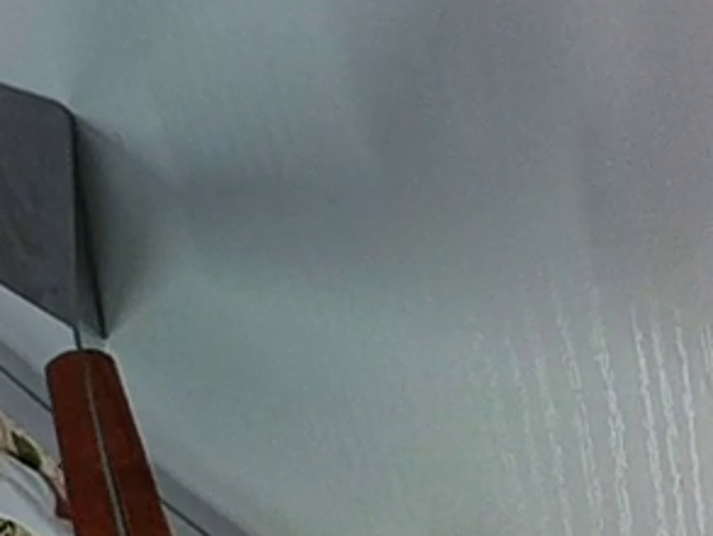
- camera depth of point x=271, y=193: 16.2 cm
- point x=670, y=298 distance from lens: 12.0 cm
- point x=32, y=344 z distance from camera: 25.9 cm
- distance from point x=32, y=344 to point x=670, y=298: 20.7 cm
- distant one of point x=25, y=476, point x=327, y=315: point x=25, y=476
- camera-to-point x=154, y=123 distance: 17.4 cm
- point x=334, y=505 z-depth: 19.4 cm
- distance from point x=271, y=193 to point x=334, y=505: 7.9 cm
